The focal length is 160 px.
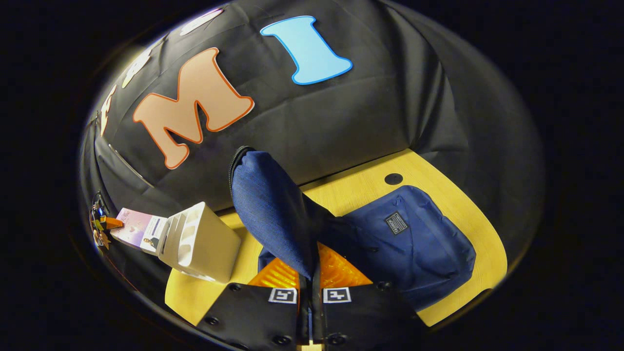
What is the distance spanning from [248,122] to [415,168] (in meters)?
0.499

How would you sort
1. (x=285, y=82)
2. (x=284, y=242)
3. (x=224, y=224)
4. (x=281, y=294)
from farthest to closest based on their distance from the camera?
(x=224, y=224) > (x=285, y=82) > (x=284, y=242) > (x=281, y=294)

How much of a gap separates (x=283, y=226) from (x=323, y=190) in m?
0.383

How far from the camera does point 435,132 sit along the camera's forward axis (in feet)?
1.385

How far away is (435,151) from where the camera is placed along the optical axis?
46.9cm

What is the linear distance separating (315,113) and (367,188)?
0.270 m

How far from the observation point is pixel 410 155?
456mm

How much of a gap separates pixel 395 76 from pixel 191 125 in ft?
1.990

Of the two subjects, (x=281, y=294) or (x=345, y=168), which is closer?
(x=281, y=294)

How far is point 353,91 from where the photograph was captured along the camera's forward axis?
334 mm

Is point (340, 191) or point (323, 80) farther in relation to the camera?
point (340, 191)

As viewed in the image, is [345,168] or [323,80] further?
[345,168]

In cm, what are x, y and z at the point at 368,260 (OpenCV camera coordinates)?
(9.6, 15.2, 21.9)

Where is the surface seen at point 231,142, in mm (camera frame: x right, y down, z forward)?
(-219, -119, 377)

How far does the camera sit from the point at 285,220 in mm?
101

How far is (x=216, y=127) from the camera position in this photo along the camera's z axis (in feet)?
1.116

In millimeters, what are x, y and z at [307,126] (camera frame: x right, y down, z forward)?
(-9, -157, 380)

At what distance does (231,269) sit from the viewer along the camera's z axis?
34.0cm

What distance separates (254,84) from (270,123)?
127 mm

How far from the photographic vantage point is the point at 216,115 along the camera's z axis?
32.0 cm

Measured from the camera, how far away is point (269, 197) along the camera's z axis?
0.102 metres

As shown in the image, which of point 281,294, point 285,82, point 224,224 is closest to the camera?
point 281,294
